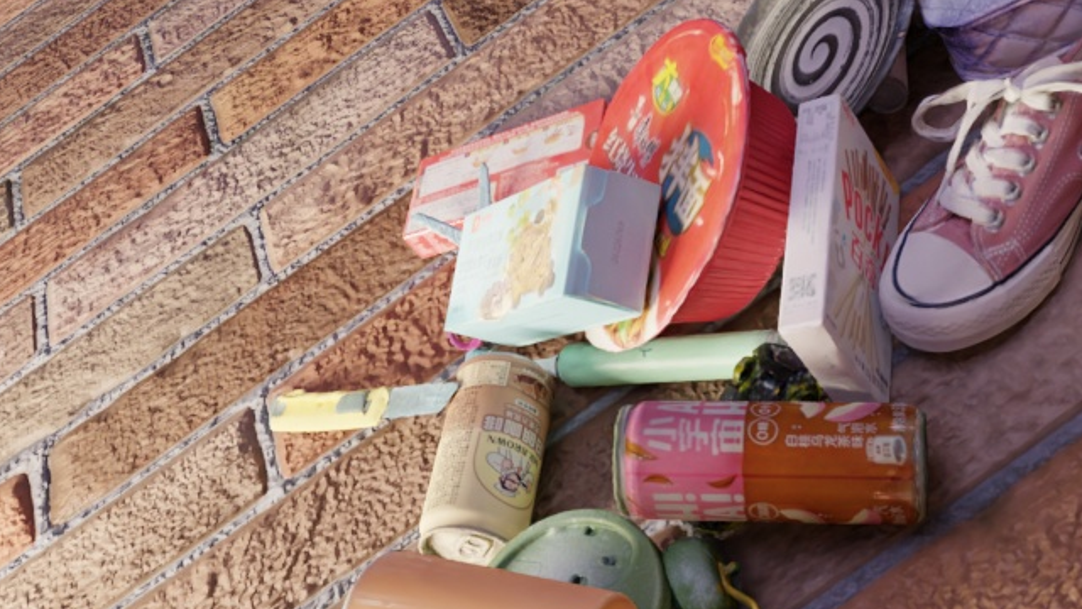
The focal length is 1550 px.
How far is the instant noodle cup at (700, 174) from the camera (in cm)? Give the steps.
Opposite edges: (698, 18), (694, 324)
Physical size across the view ≈ 17.3 cm
Size in the image = √((698 - 694)² + (324 - 18)²) = 306 px
Depth = focal length · physical size / size in the image = 1550 · 17.3 / 306 = 87.6 cm
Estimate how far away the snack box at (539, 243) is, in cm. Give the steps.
Opposite edges: (456, 254), (652, 254)
Physical size across the view ≈ 11.2 cm
Size in the image = 652 - 456 = 196 px
Depth = focal length · physical size / size in the image = 1550 · 11.2 / 196 = 88.6 cm
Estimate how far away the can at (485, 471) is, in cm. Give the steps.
Opposite edges: (509, 351), (467, 563)
Physical size across the view ≈ 12.1 cm
Size in the image = √((509 - 467)² + (563 - 351)²) = 216 px
Depth = focal length · physical size / size in the image = 1550 · 12.1 / 216 = 86.8 cm
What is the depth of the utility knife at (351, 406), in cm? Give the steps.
Opposite edges: (268, 413), (448, 403)
Physical size across the view ≈ 11.0 cm
Size in the image = √((448 - 268)² + (413 - 403)²) = 180 px
Depth = focal length · physical size / size in the image = 1550 · 11.0 / 180 = 94.7 cm
